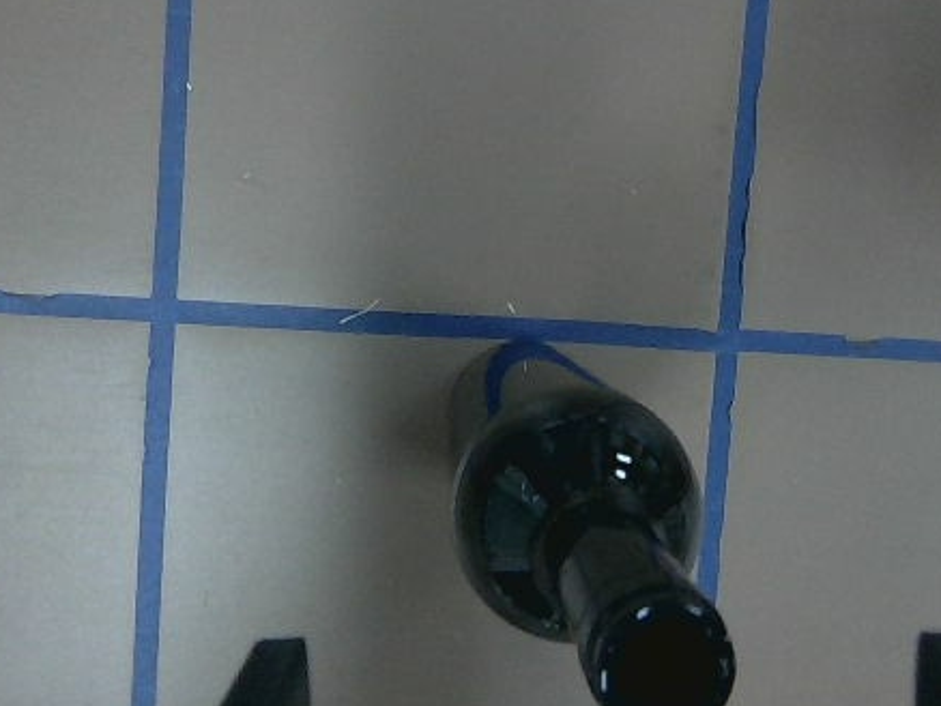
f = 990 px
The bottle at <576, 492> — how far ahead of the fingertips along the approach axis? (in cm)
9.3 cm
